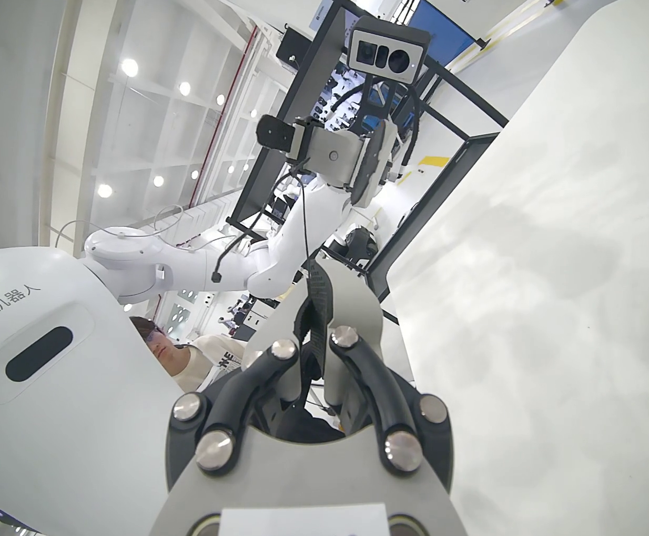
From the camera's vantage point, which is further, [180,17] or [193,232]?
[193,232]

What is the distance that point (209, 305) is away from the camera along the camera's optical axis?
398.4 cm

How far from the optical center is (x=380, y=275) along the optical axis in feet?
3.390

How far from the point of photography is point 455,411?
26.7 cm

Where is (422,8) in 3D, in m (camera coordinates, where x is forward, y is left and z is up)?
(2.062, -0.858, 2.264)

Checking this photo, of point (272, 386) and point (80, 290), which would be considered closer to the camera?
point (272, 386)

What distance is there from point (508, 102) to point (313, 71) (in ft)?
4.951

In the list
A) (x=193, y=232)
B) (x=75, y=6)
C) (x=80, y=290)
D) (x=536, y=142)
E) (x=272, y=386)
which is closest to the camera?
(x=272, y=386)

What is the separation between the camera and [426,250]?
1.598 ft

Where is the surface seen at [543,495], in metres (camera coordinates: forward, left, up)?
(0.165, -0.151, -0.156)

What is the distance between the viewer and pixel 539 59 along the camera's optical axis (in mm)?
1458

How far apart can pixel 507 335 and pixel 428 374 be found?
0.365 feet

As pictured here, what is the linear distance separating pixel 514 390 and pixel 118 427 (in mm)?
413

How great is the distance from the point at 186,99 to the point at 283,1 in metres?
2.091

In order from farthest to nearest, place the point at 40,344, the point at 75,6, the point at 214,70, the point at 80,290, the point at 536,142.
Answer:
the point at 214,70 > the point at 75,6 > the point at 536,142 > the point at 80,290 > the point at 40,344

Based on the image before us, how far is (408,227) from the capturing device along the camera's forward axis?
41.64 inches

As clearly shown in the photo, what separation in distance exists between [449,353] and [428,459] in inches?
11.35

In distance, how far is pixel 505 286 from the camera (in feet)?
0.950

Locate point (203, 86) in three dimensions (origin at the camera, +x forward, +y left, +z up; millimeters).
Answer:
(3553, 1770, 2617)

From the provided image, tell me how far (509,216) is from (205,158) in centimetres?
513.8

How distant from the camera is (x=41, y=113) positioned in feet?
6.795

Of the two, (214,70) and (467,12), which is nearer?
(467,12)

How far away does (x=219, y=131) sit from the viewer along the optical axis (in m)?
4.144
